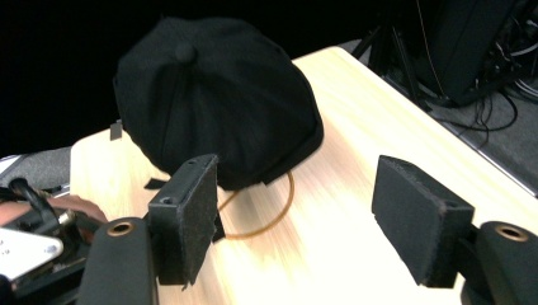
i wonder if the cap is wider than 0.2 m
no

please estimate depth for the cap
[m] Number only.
0.23

